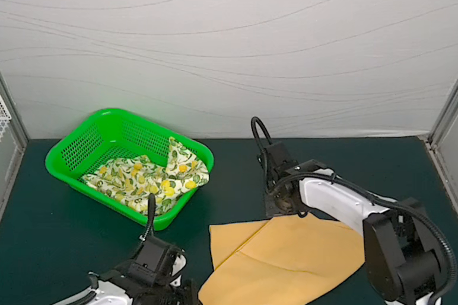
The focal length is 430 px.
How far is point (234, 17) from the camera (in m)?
0.970
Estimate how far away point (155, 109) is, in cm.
120.9
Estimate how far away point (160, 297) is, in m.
0.750
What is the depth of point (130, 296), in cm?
63.2
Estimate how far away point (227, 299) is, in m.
0.890
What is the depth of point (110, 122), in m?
1.173
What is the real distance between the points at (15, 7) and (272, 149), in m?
0.647
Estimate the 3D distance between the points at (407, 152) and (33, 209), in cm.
102.3
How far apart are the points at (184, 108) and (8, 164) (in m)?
0.517
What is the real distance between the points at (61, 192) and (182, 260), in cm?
42.5
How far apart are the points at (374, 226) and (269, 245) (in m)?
0.445
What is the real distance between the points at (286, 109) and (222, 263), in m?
0.493
